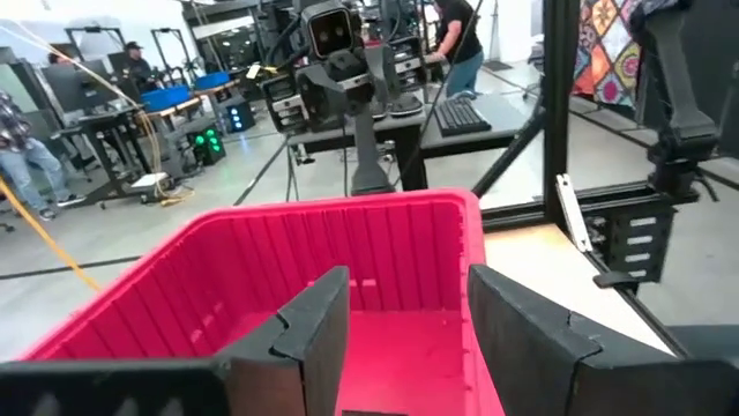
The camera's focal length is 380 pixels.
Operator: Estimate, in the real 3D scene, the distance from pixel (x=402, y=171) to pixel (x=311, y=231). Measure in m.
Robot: roughly 0.72 m
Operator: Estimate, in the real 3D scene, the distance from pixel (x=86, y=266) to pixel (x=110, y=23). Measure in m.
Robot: roughly 3.46 m
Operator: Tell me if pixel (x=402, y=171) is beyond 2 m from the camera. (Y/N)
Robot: N
